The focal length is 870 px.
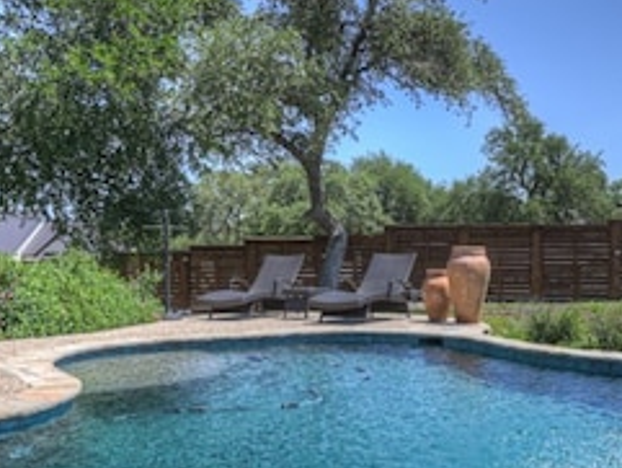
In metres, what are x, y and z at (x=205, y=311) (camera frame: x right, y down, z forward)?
(-1.89, 1.40, 15.76)

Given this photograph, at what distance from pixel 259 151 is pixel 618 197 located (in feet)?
97.3

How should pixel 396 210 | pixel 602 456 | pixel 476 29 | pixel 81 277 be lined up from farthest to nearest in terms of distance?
1. pixel 396 210
2. pixel 476 29
3. pixel 81 277
4. pixel 602 456

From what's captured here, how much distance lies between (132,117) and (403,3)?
6.16 metres

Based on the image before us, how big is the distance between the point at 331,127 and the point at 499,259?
4.41m

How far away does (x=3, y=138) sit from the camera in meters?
15.2

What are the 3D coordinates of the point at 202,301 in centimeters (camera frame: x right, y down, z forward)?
(-182, 114, 1482)

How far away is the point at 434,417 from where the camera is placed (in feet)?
23.3

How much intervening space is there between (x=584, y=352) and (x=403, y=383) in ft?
6.89

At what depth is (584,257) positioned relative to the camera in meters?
17.3

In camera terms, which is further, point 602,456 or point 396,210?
point 396,210

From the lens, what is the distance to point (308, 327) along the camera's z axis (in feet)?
41.7

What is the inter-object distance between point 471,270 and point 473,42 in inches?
338

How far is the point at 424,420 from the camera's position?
277 inches

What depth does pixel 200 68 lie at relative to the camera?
15476 millimetres

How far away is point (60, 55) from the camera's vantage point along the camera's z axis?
15.0 m

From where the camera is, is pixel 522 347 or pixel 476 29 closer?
pixel 522 347

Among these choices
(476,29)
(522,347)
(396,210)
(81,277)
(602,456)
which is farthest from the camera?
(396,210)

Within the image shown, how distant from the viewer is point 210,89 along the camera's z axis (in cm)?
1558

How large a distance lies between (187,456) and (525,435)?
97.7 inches

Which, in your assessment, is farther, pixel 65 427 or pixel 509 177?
pixel 509 177

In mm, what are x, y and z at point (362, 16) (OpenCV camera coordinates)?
(1096, -4505, 18181)

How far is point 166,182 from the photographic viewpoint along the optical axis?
1605 cm
